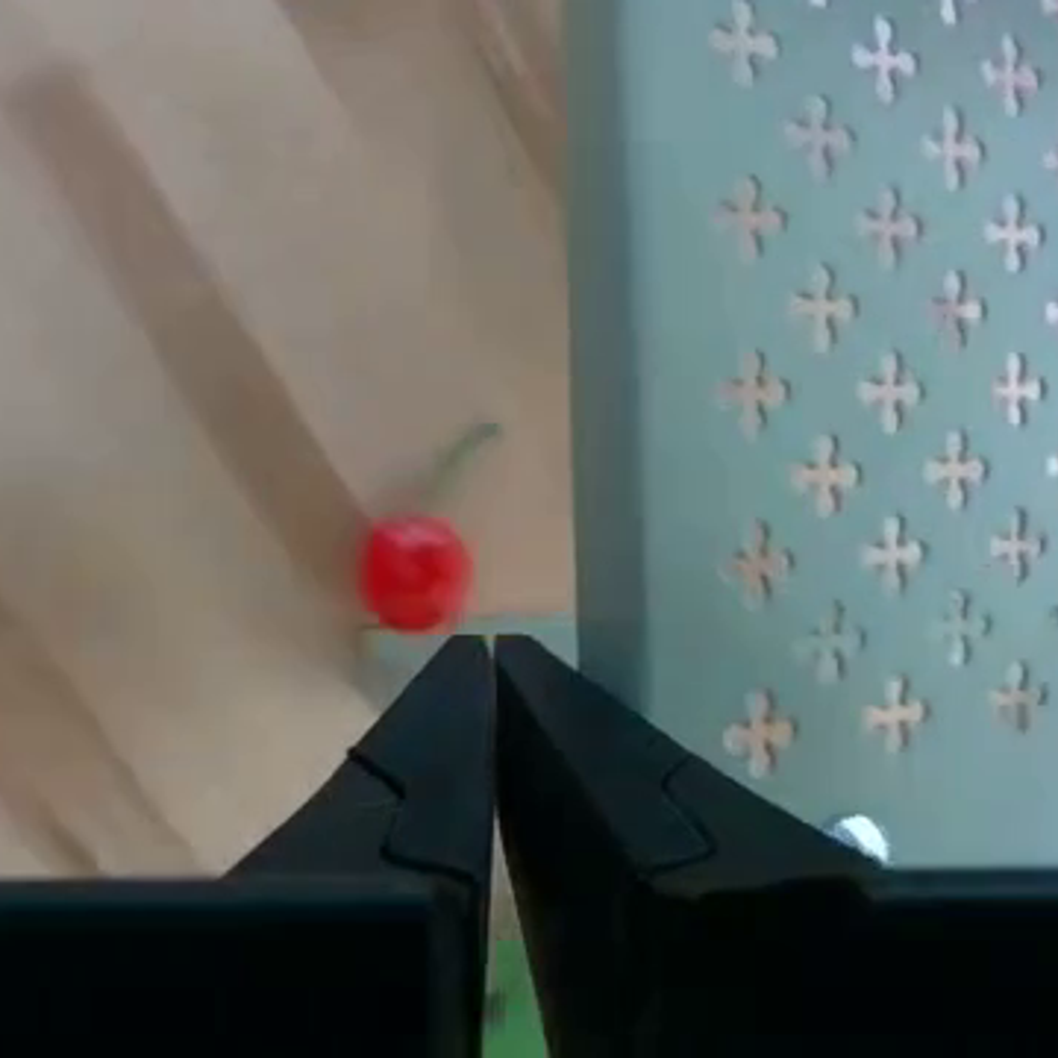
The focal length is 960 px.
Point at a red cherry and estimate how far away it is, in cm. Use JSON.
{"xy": [415, 559], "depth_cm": 20.6}
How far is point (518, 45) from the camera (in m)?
0.225
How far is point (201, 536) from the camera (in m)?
0.207
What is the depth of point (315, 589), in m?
0.215
